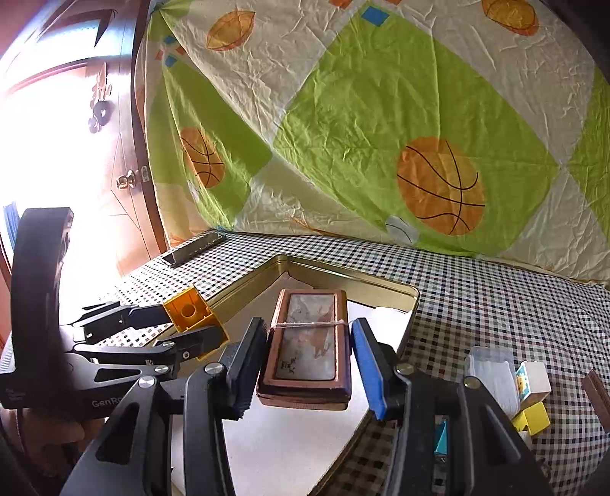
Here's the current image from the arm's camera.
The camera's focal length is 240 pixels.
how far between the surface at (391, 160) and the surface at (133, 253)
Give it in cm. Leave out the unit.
103.9
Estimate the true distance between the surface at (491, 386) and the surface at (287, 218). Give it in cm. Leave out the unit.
46.0
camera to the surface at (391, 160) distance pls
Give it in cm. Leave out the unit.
33.1
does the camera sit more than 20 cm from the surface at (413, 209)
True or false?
true
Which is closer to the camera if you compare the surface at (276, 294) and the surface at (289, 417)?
surface at (289, 417)
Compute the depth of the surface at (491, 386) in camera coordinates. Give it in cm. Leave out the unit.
13.7
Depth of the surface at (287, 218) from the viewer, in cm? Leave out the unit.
49.5
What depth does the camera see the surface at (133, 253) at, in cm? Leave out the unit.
83.0
